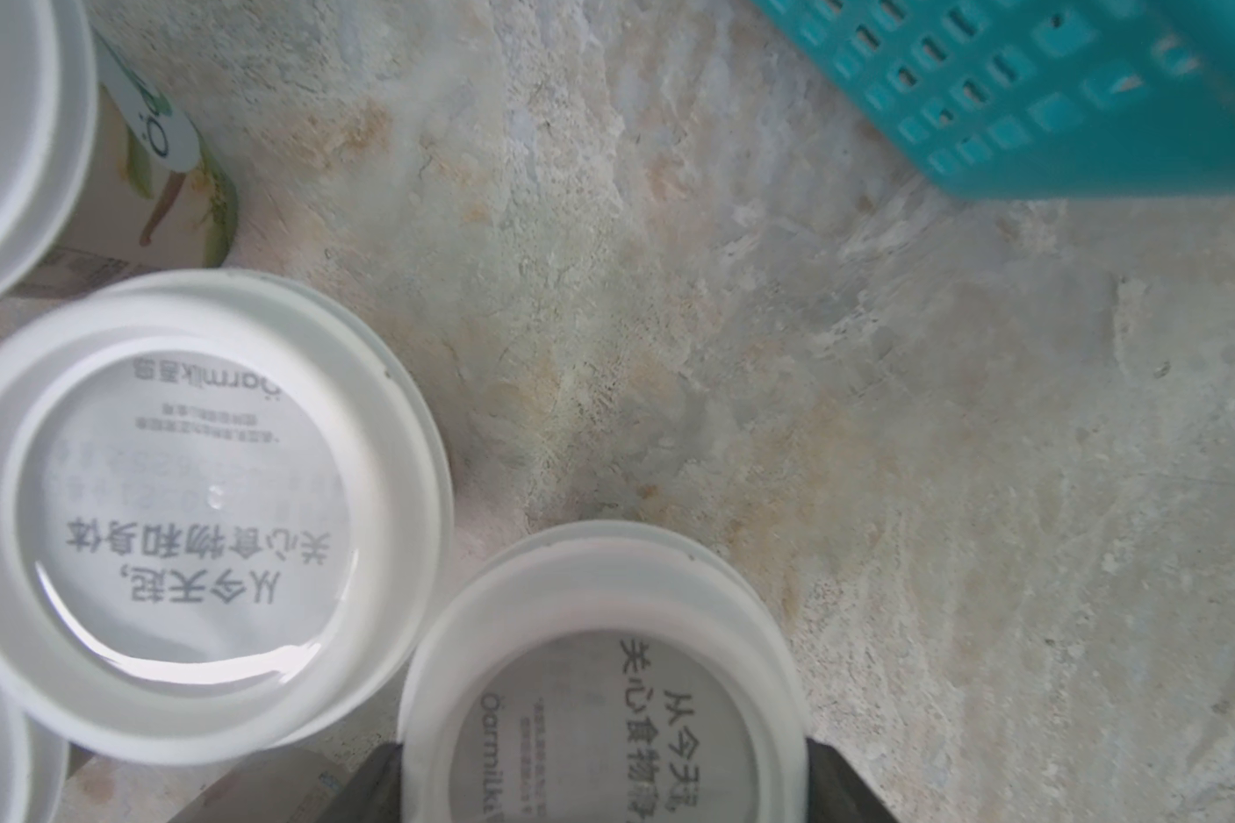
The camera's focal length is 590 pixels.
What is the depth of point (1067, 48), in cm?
8.6
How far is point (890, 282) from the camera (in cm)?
16.4
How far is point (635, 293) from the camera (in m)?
0.16
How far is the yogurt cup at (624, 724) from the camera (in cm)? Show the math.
Real size ≈ 6.3 cm
Edge pixels: (398, 724), (807, 724)
Size in the image = 807 - 398 = 409 px
Depth = focal length × real size / size in the image = 590 × 6.3 / 409 = 9.1 cm
